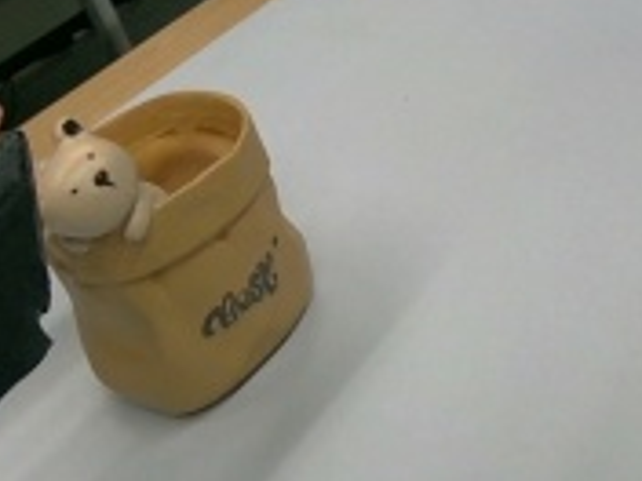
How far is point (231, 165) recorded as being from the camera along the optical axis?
238mm

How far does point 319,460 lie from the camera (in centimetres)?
24.1

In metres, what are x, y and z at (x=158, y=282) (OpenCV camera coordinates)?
(-0.047, 0.012, 0.233)

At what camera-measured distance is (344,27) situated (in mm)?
457

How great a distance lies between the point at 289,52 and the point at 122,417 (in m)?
0.25

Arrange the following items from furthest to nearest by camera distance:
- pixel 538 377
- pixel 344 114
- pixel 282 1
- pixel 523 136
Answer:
1. pixel 282 1
2. pixel 344 114
3. pixel 523 136
4. pixel 538 377

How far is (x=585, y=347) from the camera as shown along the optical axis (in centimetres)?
24.5

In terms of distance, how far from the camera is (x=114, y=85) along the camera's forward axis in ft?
1.72

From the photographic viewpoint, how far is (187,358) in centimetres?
24.8

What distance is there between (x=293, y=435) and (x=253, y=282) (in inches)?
1.95

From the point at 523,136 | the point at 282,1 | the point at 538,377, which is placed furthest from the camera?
the point at 282,1

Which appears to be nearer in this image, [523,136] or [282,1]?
[523,136]

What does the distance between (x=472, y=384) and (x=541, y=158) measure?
4.53 inches

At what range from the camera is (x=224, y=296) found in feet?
0.81

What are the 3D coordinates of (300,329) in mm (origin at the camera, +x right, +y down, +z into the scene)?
(-7, 32, 285)

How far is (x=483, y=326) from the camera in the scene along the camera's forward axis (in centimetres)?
26.3

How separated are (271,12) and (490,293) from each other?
29.7 centimetres

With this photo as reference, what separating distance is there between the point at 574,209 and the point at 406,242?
2.51 inches

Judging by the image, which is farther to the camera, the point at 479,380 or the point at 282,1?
the point at 282,1

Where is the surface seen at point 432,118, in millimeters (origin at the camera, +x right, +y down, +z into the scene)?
(52, -57, 364)

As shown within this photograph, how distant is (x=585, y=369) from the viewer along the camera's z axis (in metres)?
0.24

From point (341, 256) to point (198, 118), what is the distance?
7.8 cm

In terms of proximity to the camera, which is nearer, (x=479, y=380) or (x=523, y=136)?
(x=479, y=380)
